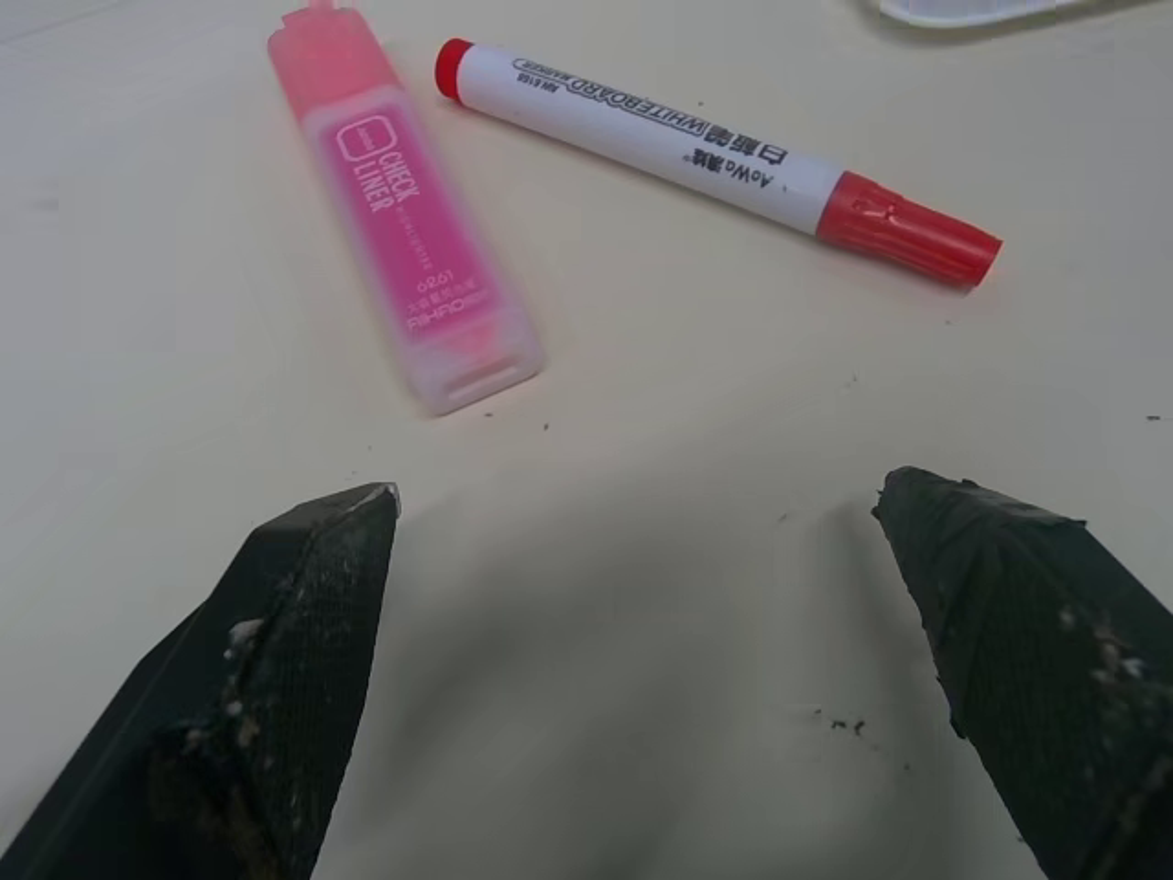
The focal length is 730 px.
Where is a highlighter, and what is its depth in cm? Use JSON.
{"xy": [405, 277], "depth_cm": 13.2}
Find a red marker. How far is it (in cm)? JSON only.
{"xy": [713, 160], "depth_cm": 14.4}
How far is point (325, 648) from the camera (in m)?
0.075
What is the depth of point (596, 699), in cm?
11.1
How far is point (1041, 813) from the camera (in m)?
0.068
